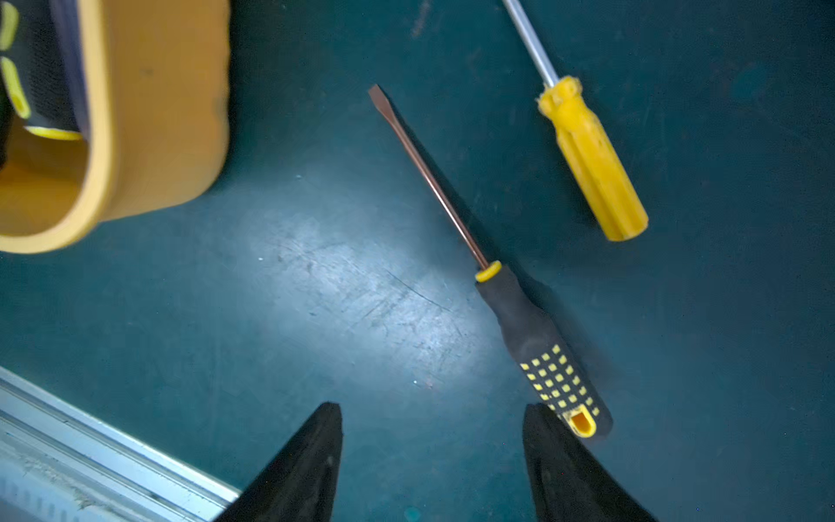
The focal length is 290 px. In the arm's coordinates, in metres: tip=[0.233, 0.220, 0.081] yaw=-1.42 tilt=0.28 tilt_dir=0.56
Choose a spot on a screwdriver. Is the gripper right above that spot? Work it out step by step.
Screwdriver: at (537, 346)
Going straight down, the gripper lands at: (443, 327)
Gap right in the picture ≈ 0.045 m
Gap up in the picture ≈ 0.003 m
Picture right, in the arm's axes = (cos(yaw), sin(yaw)) = (cos(-1.42), sin(-1.42)) = (0.150, -0.989)
Picture up, in the arm's axes = (-sin(yaw), cos(yaw)) = (0.989, 0.150)
Move = gap right * picture right + gap up * picture up = 0.045 * (0.150, -0.989) + 0.003 * (0.989, 0.150) = (0.010, -0.044) m
Goal = tip + move = (0.233, 0.220) + (0.010, -0.044) = (0.243, 0.176) m
Length of the move = sqrt(0.010^2 + (-0.044)^2) = 0.045 m
Lined up (within 0.02 m)? 0.045 >= 0.02, so no
